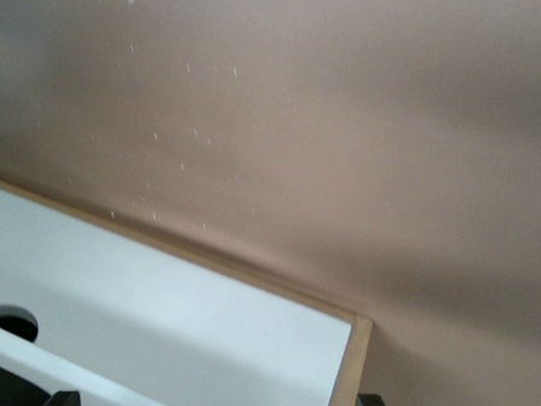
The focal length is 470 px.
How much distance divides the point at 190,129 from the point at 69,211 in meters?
0.111

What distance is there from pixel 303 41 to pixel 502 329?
7.15 inches

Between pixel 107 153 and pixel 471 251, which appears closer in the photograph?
pixel 471 251

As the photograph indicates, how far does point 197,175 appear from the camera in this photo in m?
0.267

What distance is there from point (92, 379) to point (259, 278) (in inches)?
5.07

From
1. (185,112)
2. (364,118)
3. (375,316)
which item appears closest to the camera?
(364,118)

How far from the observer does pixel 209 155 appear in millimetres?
258

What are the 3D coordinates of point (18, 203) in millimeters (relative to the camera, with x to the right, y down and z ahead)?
(-164, 0, 299)

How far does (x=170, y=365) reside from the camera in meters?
0.218

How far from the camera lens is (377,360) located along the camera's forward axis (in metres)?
0.289

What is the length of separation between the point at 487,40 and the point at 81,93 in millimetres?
208

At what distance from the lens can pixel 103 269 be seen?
263 millimetres

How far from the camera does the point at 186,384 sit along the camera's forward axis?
0.691ft

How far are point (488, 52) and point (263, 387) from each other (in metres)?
0.175

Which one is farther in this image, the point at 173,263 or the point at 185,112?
the point at 173,263

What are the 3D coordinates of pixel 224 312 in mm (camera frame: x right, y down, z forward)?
(-26, 60, 255)

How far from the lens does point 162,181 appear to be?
0.910ft

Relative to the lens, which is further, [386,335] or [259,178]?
[386,335]

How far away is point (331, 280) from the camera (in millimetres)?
271

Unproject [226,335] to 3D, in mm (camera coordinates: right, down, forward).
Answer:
(-23, 69, 241)

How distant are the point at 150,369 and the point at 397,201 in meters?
0.145

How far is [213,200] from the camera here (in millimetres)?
272

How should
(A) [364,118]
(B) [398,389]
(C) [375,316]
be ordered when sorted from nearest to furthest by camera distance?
(A) [364,118] → (C) [375,316] → (B) [398,389]
